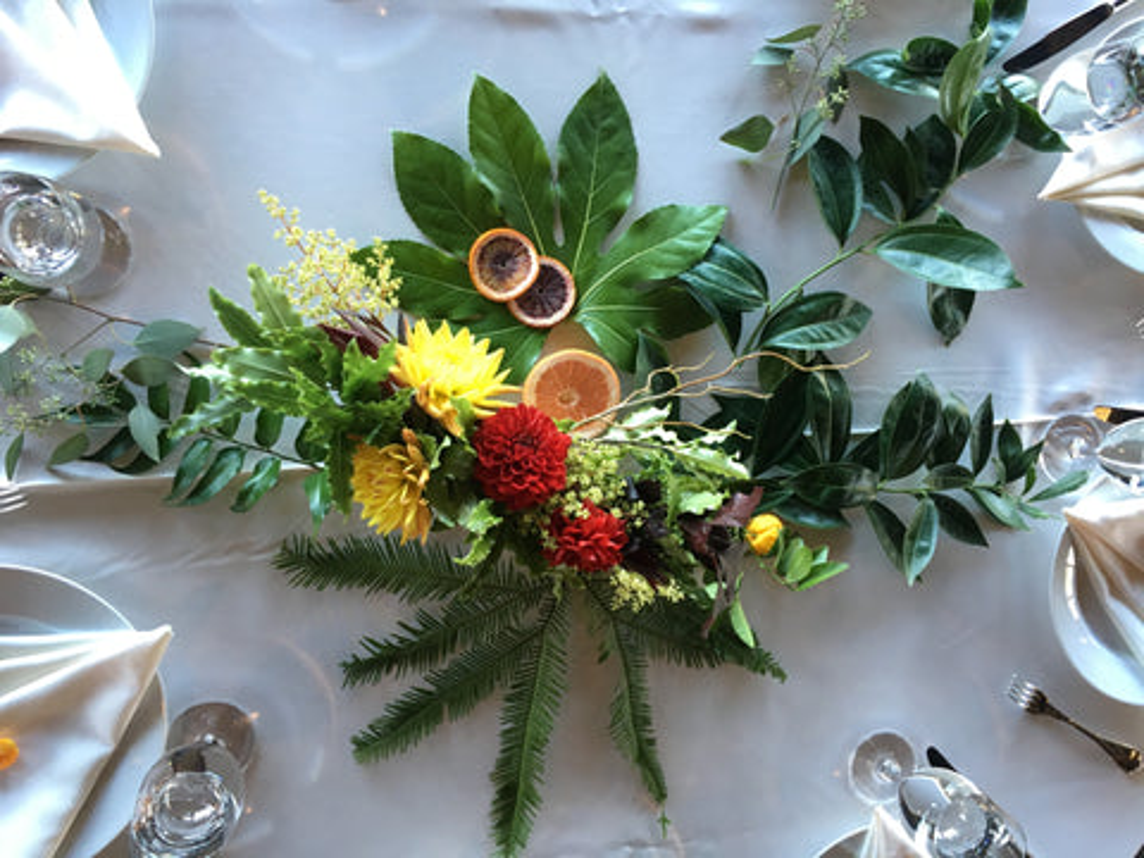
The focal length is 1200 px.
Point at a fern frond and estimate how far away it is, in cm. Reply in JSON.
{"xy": [387, 568], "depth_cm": 104.6}
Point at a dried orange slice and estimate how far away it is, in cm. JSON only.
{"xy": [573, 389], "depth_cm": 102.9}
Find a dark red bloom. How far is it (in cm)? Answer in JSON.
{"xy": [520, 456], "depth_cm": 85.6}
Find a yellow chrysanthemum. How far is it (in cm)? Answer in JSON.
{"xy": [451, 372], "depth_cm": 85.9}
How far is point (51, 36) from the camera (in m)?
0.962
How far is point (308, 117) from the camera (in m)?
1.056
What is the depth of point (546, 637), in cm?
106.4
